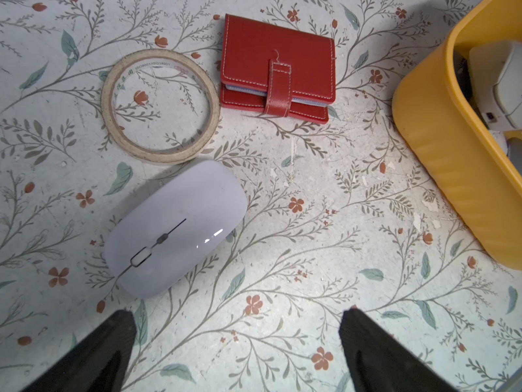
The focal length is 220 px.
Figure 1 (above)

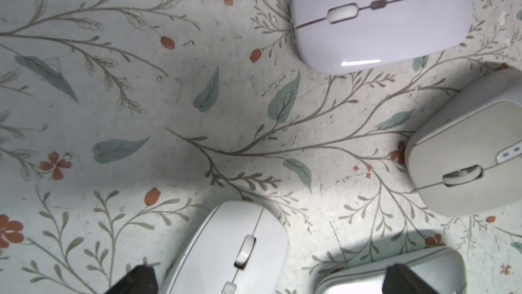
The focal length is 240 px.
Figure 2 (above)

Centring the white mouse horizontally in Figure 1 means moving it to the right.
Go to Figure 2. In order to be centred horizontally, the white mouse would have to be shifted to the left.
